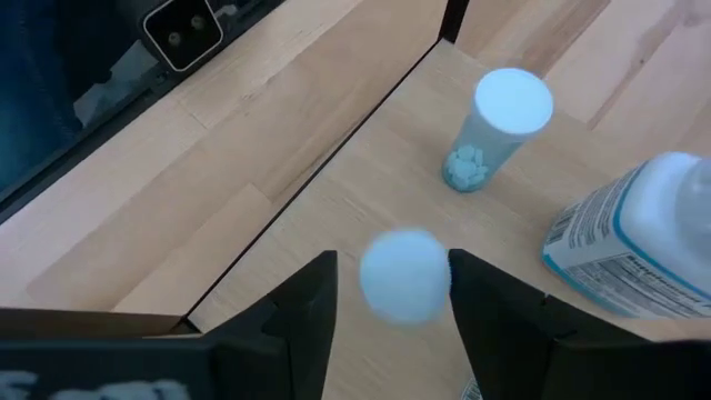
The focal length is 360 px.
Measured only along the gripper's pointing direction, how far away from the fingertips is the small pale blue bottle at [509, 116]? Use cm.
Roughly 2.5 centimeters ahead of the tips.
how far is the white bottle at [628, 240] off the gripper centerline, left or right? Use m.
From here, 0.075 meters right.
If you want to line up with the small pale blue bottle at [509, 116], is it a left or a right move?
Easy: right.
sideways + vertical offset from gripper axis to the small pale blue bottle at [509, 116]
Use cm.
You'd move 3.9 centimeters right and 4.1 centimeters up.
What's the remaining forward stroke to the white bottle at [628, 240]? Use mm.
Something like 5 millimeters.
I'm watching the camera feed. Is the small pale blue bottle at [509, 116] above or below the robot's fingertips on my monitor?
The small pale blue bottle at [509, 116] appears above the robot's fingertips in the photo.
